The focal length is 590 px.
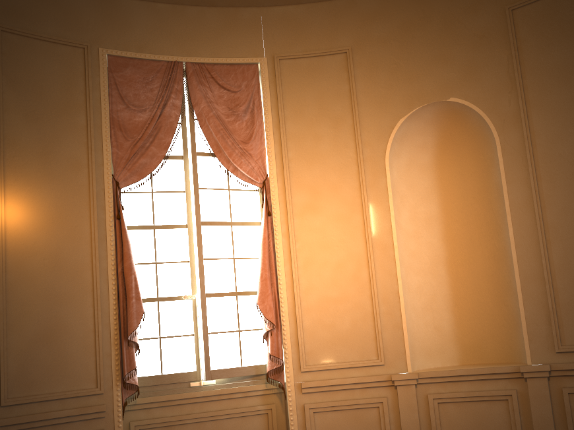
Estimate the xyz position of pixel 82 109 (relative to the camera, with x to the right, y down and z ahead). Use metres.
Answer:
(-1.64, -0.84, 4.83)

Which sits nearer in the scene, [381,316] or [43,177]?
[43,177]

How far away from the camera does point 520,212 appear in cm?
458

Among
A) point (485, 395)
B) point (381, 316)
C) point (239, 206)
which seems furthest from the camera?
point (239, 206)

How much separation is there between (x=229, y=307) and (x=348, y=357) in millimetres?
1098

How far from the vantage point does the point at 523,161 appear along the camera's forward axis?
463 cm

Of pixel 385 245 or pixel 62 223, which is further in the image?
pixel 385 245

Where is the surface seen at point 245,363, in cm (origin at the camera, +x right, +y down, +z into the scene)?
(-35, 127, 495)

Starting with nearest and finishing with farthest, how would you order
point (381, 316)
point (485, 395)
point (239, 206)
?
1. point (485, 395)
2. point (381, 316)
3. point (239, 206)

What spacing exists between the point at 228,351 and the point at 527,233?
262cm

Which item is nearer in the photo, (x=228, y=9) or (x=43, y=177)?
(x=43, y=177)

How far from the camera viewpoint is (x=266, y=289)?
485 centimetres

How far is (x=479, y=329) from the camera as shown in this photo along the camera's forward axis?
500cm

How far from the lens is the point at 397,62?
5218mm

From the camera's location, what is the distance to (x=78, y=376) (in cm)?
434

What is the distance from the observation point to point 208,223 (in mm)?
5087

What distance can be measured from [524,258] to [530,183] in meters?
0.59

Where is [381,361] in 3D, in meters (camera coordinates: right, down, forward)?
(0.78, 1.21, 4.76)

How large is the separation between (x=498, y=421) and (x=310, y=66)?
341cm

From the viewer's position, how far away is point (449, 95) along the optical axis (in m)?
5.00

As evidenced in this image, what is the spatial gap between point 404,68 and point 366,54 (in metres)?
0.38

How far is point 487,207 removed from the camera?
5055mm

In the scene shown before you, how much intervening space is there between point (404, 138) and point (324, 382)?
2.26m
